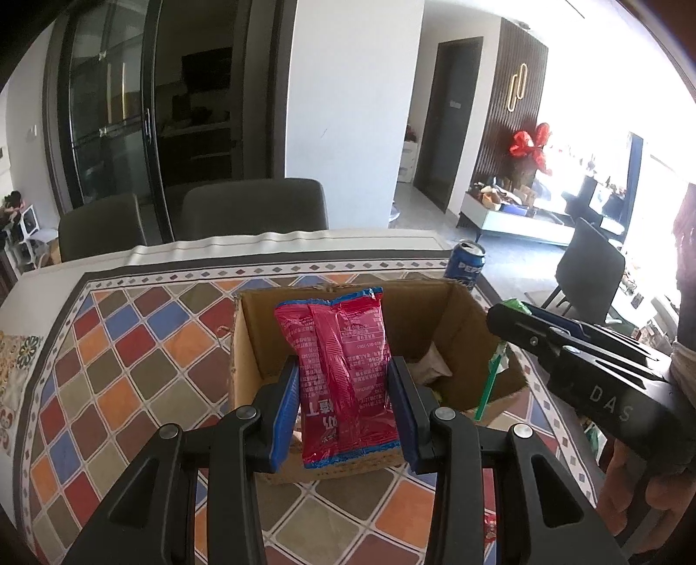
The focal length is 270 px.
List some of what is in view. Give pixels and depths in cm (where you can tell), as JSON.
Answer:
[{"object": "open box", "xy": [247, 347]}, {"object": "red packet", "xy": [343, 373], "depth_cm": 11.4}]

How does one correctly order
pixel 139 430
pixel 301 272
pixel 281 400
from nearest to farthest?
pixel 281 400 → pixel 139 430 → pixel 301 272

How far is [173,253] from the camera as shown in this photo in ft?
1.70

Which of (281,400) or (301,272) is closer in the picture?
(281,400)

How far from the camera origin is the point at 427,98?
2.56 m

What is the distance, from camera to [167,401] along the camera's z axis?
0.28 m

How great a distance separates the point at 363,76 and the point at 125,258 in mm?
1201

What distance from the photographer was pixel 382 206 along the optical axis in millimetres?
1452

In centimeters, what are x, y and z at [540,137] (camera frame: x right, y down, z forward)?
(192.2, -156.0, 174.5)

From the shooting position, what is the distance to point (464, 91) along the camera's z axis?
6.812 ft

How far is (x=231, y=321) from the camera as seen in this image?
1.293ft

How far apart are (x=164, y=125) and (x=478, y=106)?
3.46 m

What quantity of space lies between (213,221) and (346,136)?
874 mm

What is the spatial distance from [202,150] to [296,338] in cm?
334.2

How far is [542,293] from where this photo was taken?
1.81m

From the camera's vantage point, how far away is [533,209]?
2123mm

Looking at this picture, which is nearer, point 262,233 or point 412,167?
point 262,233

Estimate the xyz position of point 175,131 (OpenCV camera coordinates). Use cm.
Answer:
(-201.7, -194.9, 225.5)
